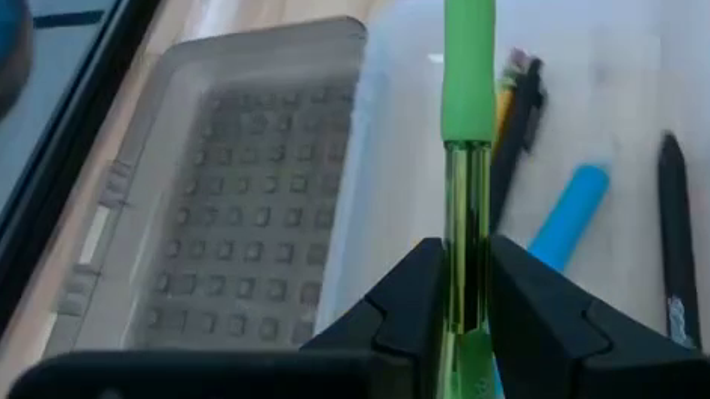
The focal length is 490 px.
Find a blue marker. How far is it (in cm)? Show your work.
Location: (569, 219)
Opposite edges: (556, 205), (589, 223)
Apparent size = sqrt((589 - 556)**2 + (223 - 205)**2) = 38 px
True size ~ 1.3 cm
Depth = focal length * true size / apparent size = 490 * 1.3 / 38 = 16.8 cm
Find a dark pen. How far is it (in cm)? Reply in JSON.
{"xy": [671, 247], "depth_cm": 16.6}
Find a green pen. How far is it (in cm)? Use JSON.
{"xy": [463, 127], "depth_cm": 9.4}
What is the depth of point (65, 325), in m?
0.222
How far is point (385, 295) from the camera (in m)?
0.076
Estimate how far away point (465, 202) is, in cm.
9.5
